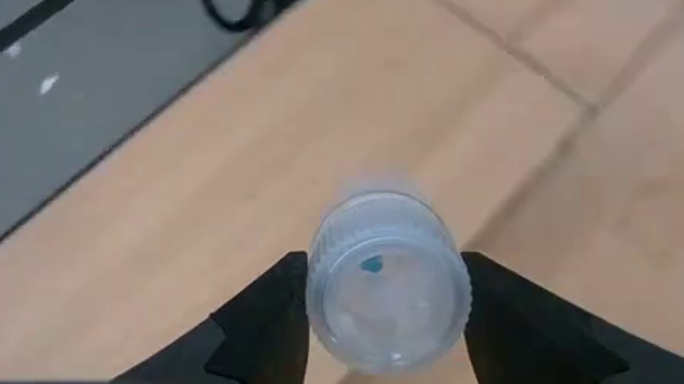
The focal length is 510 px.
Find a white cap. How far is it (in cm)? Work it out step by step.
Pixel: (389, 282)
Edges: (388, 192), (388, 372)
Apparent size = 372 - 192 = 180 px
Real size: about 3.4 cm
Depth = focal length * real size / apparent size = 510 * 3.4 / 180 = 9.6 cm
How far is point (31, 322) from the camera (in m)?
0.271
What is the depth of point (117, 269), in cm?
28.1
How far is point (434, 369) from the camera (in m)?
0.302
